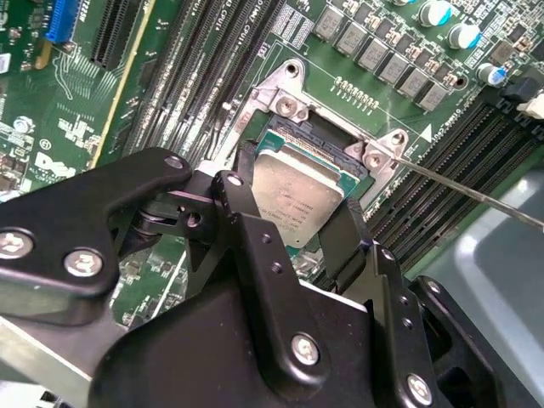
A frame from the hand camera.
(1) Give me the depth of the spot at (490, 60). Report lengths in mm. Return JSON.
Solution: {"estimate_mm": 133}
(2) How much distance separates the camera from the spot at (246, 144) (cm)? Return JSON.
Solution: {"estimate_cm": 13.9}
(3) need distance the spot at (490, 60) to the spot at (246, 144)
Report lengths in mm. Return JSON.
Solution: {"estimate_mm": 104}
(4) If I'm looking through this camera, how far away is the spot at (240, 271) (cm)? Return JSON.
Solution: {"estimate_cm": 8.1}
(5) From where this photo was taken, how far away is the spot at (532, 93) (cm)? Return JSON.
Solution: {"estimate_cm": 12.1}
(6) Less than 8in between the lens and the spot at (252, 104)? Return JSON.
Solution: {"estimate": true}
